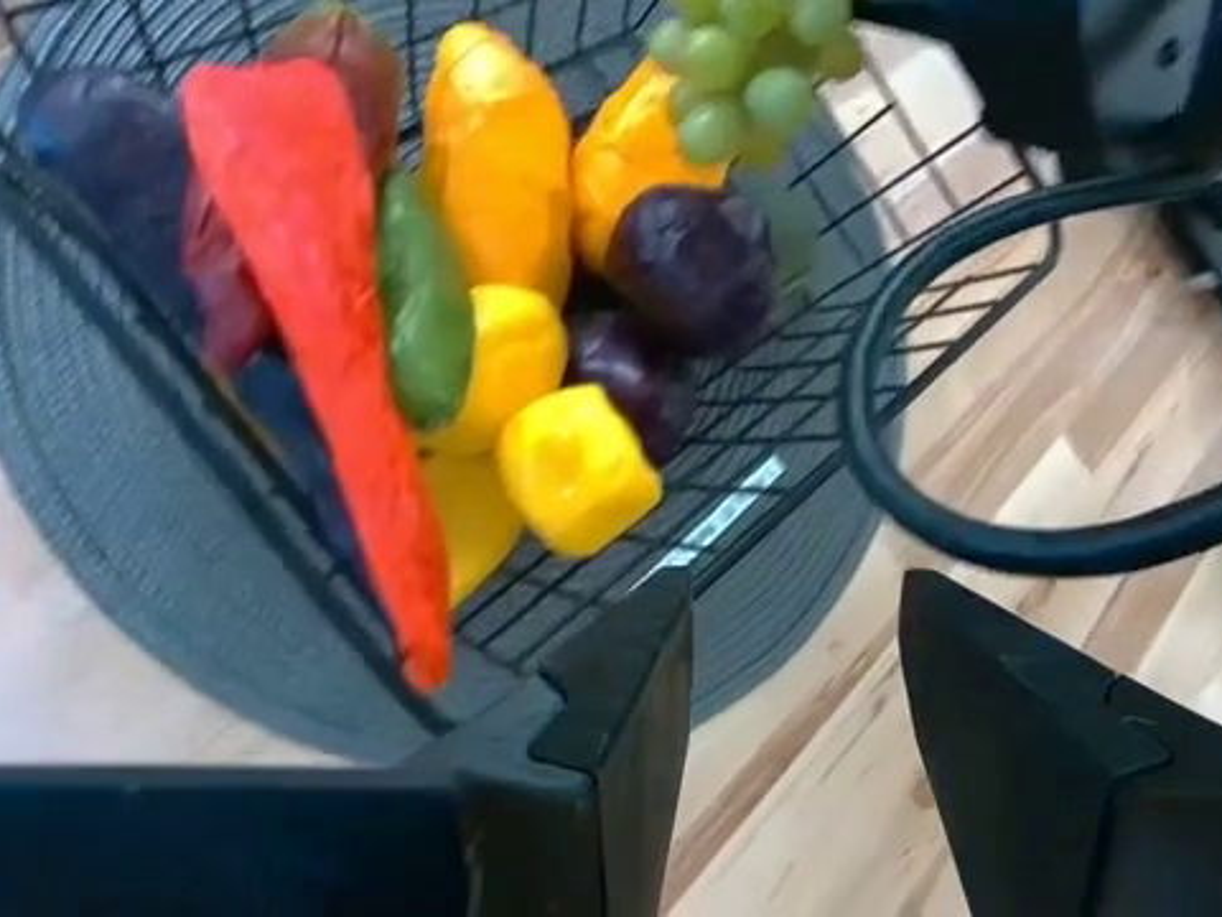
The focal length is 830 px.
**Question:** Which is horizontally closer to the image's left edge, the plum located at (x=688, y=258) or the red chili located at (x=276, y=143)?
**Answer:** The red chili

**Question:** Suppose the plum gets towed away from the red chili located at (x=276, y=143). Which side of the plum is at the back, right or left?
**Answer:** Left

